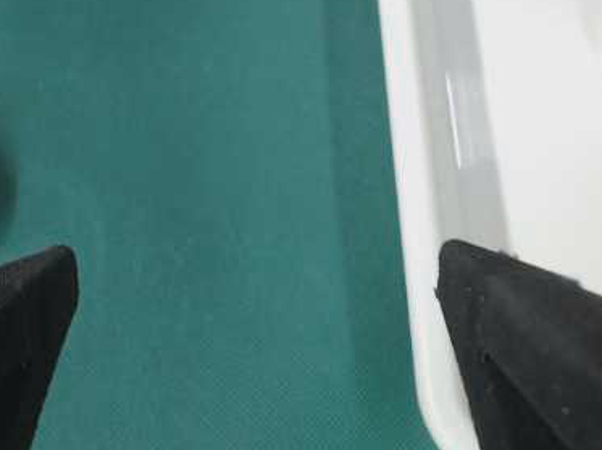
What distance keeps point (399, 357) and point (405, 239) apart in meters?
0.044

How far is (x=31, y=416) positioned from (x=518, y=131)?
23.8 centimetres

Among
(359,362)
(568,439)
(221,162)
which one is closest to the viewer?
(568,439)

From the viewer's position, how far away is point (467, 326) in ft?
0.452

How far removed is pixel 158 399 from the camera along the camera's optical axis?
29.3cm

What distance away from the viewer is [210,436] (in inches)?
11.36

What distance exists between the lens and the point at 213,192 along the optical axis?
0.326 m

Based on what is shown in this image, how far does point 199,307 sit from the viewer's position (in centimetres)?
30.7

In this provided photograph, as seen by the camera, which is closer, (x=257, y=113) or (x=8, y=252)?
(x=8, y=252)

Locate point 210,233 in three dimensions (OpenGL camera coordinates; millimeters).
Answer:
(-28, -2, -319)

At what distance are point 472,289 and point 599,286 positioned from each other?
0.644 feet

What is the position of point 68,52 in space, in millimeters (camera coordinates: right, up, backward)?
(-78, 58, -349)

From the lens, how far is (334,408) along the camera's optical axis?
0.967 feet

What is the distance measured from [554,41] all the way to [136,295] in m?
0.168

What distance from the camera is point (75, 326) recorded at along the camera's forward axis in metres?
0.302

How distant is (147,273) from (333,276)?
5.5cm

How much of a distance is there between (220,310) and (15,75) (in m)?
0.108

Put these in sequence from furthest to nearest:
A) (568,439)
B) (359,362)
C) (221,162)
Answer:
1. (221,162)
2. (359,362)
3. (568,439)

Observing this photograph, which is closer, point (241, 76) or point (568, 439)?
point (568, 439)

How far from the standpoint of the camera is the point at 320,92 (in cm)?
34.7

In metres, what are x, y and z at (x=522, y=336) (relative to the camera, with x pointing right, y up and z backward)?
(0.024, -0.012, -0.115)

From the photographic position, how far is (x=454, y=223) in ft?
1.057

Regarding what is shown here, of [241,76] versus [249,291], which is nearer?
[249,291]
